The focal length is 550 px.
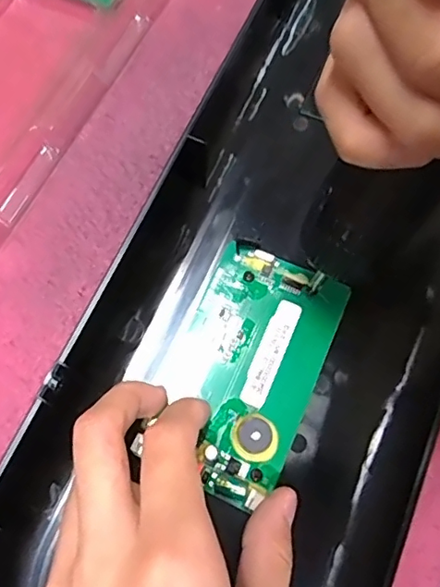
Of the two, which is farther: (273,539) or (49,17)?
(49,17)

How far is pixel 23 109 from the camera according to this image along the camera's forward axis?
29.0 cm

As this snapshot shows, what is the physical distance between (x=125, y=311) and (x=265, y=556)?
0.379 ft

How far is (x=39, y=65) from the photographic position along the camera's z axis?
11.79 inches

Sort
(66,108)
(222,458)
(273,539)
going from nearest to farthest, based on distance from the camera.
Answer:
1. (273,539)
2. (222,458)
3. (66,108)

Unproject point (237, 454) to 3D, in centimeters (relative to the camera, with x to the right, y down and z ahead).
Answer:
(0.6, 6.6, 23.0)

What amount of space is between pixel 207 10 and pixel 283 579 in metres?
0.296

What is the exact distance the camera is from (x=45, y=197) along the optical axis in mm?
274

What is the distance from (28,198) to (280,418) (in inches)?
6.45

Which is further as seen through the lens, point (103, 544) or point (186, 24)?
point (186, 24)

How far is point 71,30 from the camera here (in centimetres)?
30.7

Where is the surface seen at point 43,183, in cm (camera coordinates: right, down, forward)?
(-9.2, -5.8, 27.7)

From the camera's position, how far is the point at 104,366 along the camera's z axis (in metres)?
0.241

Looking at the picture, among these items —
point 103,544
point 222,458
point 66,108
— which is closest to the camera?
point 103,544

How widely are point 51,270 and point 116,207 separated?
1.82 inches

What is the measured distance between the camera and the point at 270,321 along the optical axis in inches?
9.83

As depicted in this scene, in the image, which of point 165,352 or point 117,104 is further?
point 117,104

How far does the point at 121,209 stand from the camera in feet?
0.904

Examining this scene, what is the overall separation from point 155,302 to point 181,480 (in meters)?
0.096

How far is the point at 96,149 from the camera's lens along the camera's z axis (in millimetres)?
286

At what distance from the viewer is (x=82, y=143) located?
287mm

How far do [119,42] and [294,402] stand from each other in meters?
0.220

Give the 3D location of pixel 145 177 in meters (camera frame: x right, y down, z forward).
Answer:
(-0.039, -0.061, 0.284)
